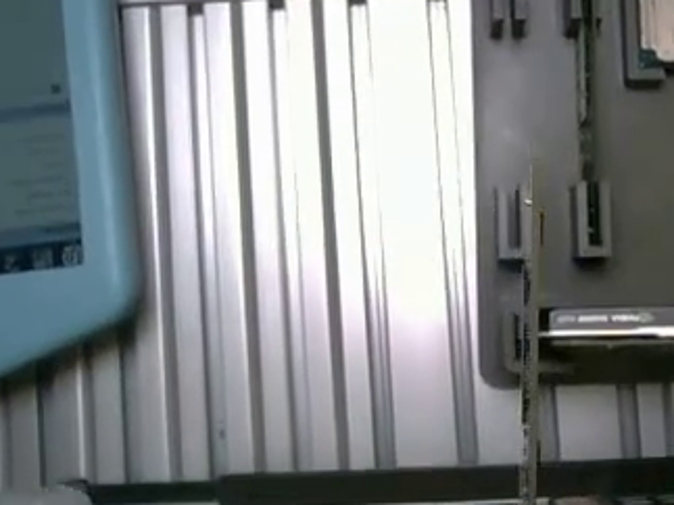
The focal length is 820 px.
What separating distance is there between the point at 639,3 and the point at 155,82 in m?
0.238

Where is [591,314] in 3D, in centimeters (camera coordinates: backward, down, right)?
(-31.0, 2.4, 9.9)

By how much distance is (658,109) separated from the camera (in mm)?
381

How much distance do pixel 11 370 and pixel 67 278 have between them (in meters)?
0.047

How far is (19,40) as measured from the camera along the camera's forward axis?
39.8cm

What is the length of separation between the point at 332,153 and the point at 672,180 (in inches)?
6.54

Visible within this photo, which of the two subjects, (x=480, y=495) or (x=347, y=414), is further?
(x=347, y=414)

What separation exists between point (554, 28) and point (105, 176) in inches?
8.65

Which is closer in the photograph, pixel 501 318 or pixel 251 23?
pixel 501 318

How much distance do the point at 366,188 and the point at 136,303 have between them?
0.390ft

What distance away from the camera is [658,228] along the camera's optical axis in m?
0.377

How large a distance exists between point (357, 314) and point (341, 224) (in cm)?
4.4

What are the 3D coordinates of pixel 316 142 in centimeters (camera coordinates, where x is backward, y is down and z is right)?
(-41.1, -5.4, -0.9)

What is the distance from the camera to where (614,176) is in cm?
38.1

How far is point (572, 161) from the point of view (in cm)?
38.4

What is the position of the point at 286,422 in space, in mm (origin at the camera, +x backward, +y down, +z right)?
(-399, 81, -23)

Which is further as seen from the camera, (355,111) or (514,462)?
(355,111)

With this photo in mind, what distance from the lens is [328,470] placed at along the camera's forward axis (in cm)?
39.3

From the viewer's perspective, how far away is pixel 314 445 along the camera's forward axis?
39.6 centimetres

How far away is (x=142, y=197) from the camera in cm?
41.8

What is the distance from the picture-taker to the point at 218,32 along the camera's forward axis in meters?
0.421
